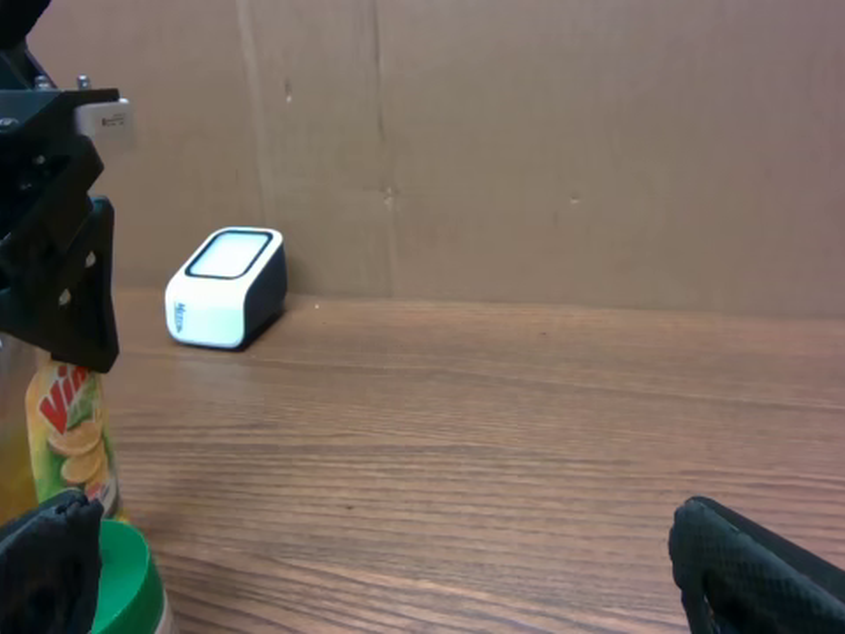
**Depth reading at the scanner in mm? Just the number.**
545

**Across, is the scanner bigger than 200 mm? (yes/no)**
No

